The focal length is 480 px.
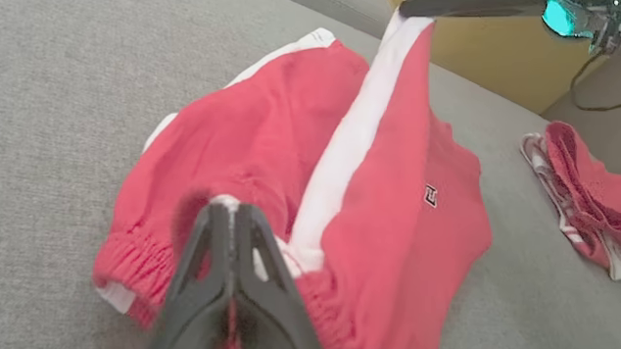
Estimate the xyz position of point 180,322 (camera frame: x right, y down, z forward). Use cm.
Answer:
(-1.9, 2.2, 7.0)

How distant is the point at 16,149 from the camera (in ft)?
0.59

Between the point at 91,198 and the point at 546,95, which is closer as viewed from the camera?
the point at 91,198

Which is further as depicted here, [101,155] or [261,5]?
[261,5]

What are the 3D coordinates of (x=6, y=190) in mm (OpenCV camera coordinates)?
(-117, 6, 169)

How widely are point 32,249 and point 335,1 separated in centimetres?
61.7

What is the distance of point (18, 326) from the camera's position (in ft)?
0.48

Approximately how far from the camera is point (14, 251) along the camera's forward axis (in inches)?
6.23

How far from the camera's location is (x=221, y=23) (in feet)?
1.14

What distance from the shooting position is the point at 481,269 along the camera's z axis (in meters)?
0.34

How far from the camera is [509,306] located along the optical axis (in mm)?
332

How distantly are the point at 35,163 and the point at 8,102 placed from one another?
0.03 metres

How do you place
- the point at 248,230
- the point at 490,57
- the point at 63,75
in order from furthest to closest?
the point at 490,57
the point at 63,75
the point at 248,230

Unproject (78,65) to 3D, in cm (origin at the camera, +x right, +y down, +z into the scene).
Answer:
(-11.8, -5.7, 23.1)

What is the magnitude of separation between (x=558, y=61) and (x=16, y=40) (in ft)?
2.81

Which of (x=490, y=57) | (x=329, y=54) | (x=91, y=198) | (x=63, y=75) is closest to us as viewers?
(x=91, y=198)

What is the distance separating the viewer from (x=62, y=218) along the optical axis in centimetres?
17.7

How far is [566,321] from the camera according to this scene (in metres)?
0.37

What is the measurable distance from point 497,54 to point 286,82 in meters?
0.61

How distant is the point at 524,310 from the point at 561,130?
0.23m

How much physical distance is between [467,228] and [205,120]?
189 millimetres

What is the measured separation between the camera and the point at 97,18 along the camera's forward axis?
0.868 ft

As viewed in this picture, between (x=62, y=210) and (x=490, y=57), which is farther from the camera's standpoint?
(x=490, y=57)
